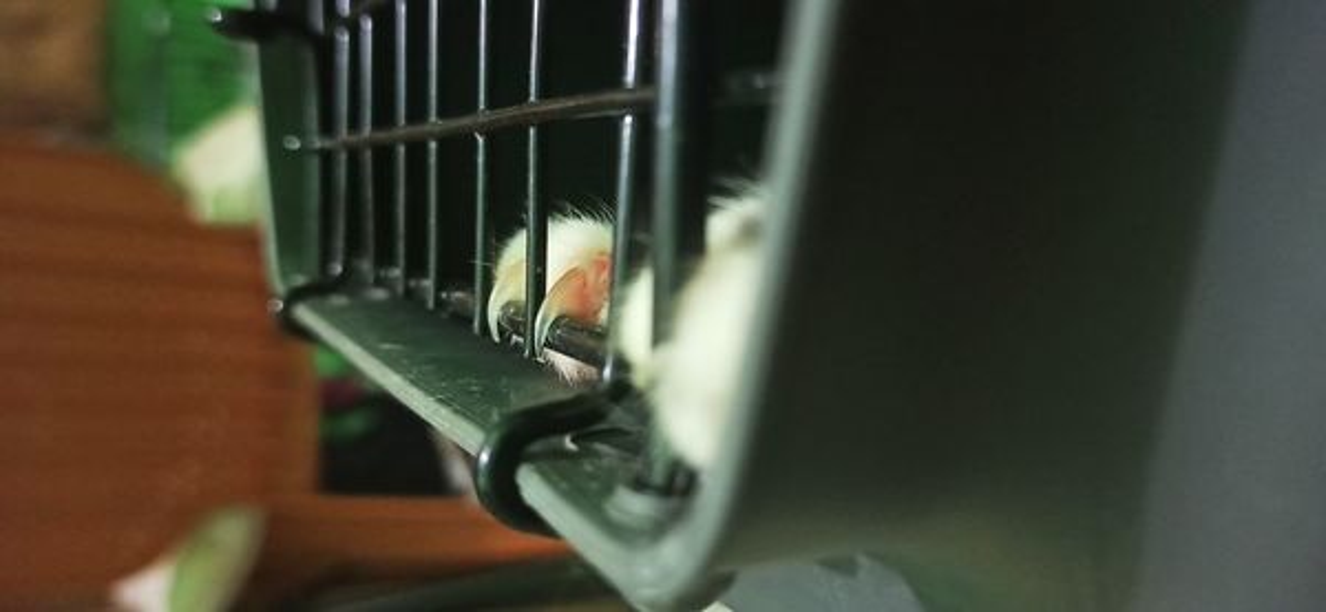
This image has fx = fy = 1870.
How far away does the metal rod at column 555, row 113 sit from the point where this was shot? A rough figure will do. 0.48 m
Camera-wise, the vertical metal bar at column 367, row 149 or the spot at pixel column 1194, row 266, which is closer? the spot at pixel column 1194, row 266
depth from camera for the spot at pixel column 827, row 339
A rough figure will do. 0.37 m
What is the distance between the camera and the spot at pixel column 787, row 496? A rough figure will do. 0.38 m
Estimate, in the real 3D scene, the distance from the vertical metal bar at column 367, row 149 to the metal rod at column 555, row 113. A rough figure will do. 0.22 m
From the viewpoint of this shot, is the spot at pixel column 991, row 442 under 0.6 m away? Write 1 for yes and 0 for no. 1
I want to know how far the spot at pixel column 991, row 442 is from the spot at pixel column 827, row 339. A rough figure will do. 0.06 m
